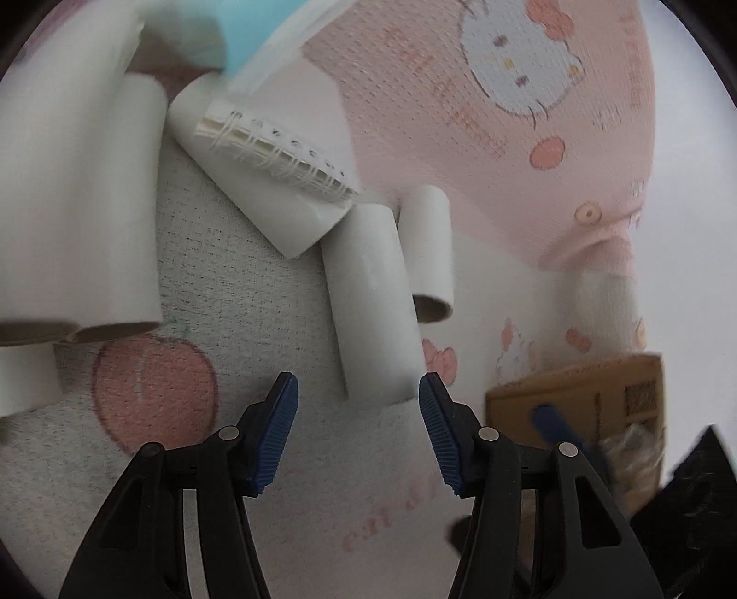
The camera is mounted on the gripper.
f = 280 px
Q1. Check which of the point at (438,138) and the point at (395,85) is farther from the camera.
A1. the point at (438,138)

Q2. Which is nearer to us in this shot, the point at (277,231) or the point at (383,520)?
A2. the point at (277,231)

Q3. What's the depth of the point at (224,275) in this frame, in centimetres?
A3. 12.4 centimetres

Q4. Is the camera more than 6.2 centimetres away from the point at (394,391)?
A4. yes

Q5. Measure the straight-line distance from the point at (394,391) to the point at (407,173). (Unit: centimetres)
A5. 20.2 centimetres

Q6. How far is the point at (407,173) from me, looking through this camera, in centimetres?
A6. 24.4 centimetres

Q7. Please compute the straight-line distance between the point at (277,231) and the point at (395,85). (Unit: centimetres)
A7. 16.3 centimetres

